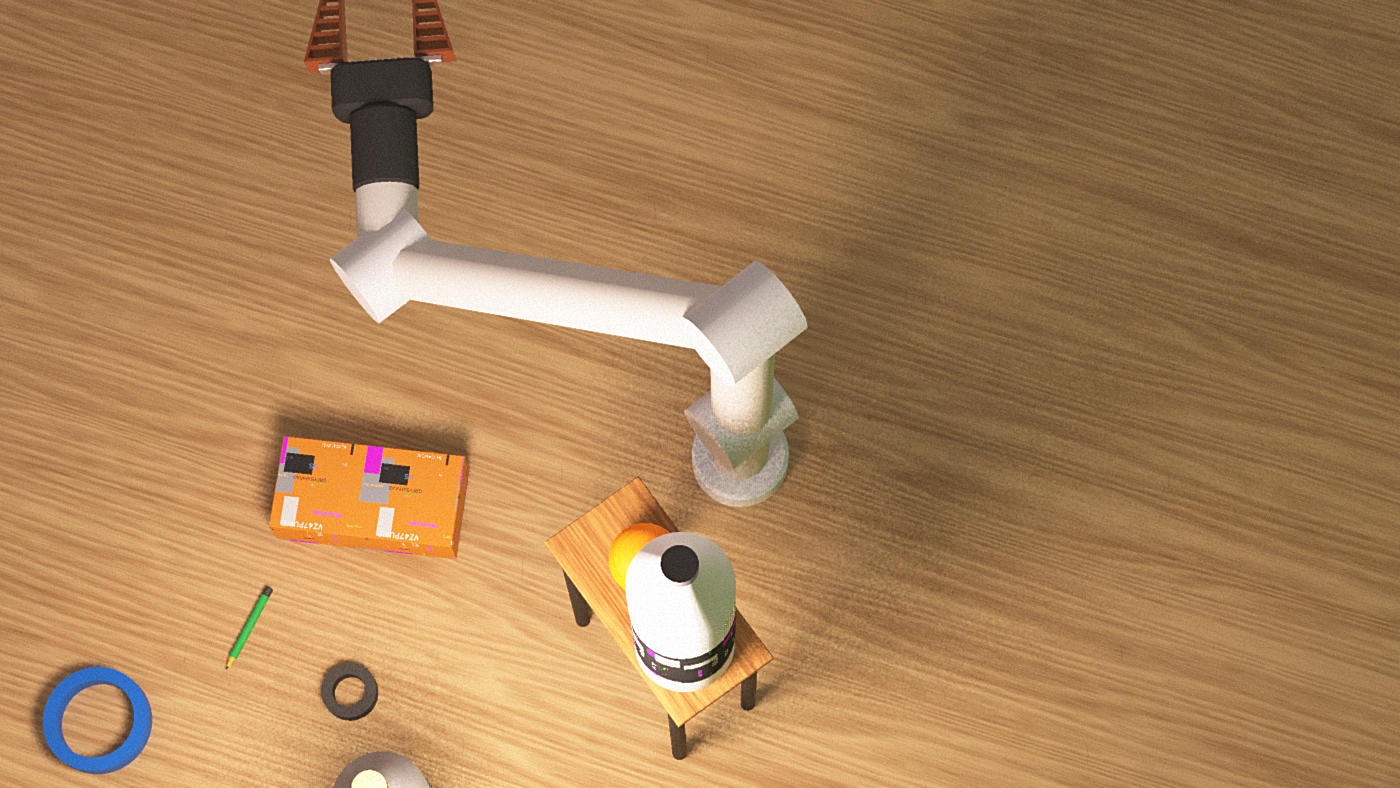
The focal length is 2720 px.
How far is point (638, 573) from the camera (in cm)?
215.1
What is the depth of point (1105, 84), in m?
2.851
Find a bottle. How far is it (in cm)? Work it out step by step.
Pixel: (682, 610)
Opposite edges: (629, 612), (735, 612)
Size in pixels = 735 - 629 = 106 px
Physical size ≈ 8.4 cm
Distance = focal length * physical size / size in pixels = 2720 * 8.4 / 106 = 215.5 cm
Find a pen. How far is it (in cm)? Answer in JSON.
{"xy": [249, 625], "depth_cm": 268.7}
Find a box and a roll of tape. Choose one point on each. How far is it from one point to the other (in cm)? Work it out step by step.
Box: at (369, 497), depth ≈ 267.5 cm
Roll of tape: at (66, 696), depth ≈ 265.7 cm
Gap in the image plane ≈ 35.2 cm
Depth gap = 267.5 - 265.7 = 1.8 cm
Total distance = sqrt(gap in the image plane^2 + depth gap^2) = sqrt(35.2^2 + 1.8^2) = 35.2 cm
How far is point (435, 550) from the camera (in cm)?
268.4
